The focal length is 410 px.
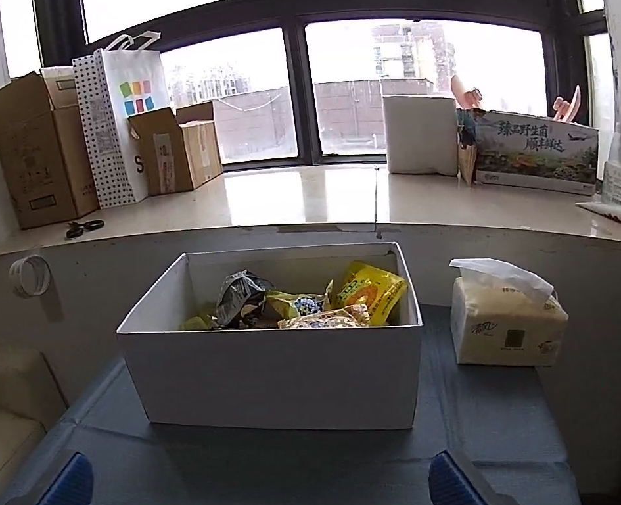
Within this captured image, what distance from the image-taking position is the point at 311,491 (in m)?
0.30

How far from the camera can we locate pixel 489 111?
2.453 ft

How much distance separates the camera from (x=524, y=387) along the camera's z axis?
0.41 m

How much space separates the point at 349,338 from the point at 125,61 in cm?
91.6

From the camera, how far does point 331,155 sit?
1.12 metres

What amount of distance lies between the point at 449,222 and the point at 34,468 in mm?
623

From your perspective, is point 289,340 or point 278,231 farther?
point 278,231

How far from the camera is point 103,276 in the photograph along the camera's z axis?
2.226 feet

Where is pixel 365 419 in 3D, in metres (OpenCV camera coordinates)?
(0.057, 0.159, 0.366)

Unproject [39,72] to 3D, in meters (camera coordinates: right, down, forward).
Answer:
(-0.592, -0.460, 0.722)

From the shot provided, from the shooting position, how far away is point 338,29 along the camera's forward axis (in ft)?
3.25

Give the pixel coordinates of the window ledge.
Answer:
[317, 198]

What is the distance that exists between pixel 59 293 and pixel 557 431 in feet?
2.86

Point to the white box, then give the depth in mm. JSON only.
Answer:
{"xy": [271, 372], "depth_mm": 352}

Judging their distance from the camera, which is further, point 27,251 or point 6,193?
point 6,193

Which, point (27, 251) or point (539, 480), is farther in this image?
point (27, 251)

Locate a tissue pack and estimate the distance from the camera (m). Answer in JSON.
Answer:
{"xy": [505, 323], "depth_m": 0.425}

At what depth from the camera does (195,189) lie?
93.6 cm

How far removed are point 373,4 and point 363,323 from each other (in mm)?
895

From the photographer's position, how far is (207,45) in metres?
1.05
